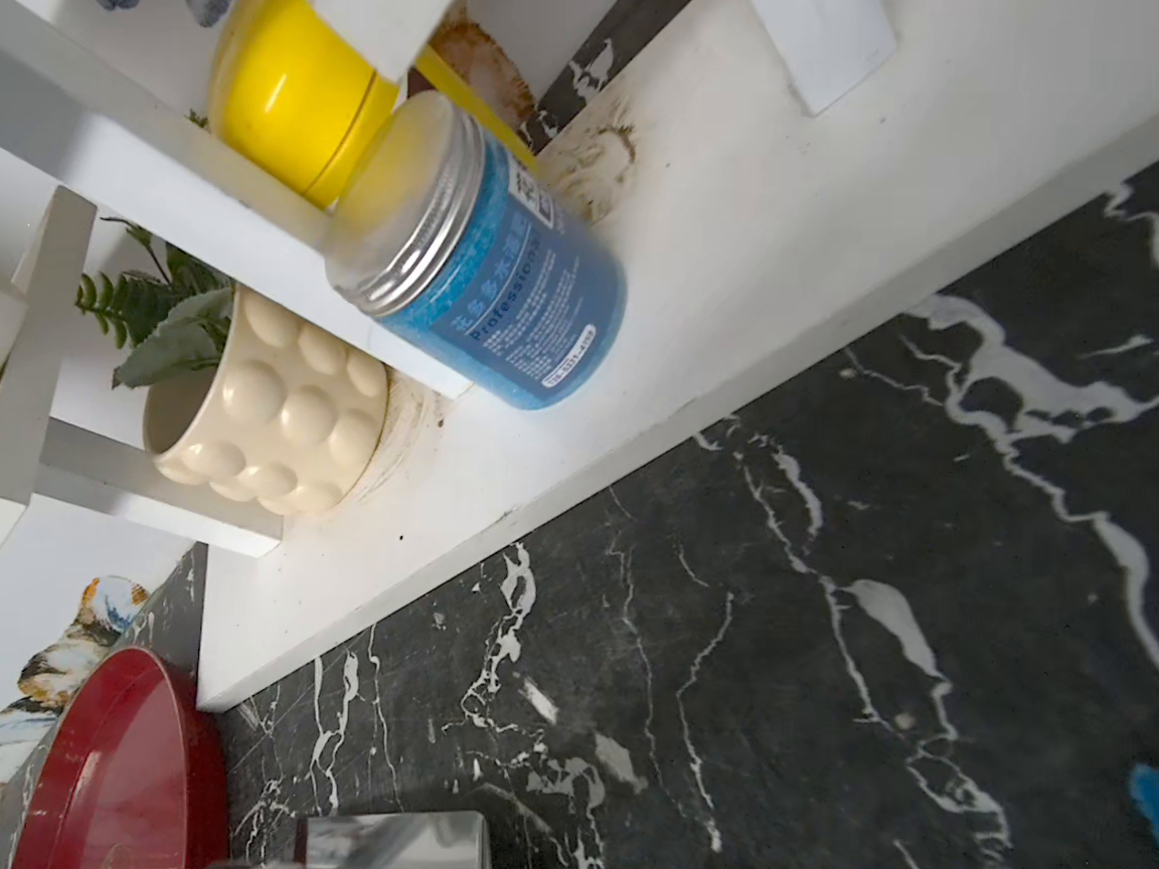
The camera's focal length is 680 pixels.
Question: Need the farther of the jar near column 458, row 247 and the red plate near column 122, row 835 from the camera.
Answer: The red plate, I'd say.

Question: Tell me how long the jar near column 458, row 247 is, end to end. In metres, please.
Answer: around 0.099 metres

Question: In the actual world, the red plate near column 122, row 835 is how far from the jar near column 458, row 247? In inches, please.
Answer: Around 17.8 inches.

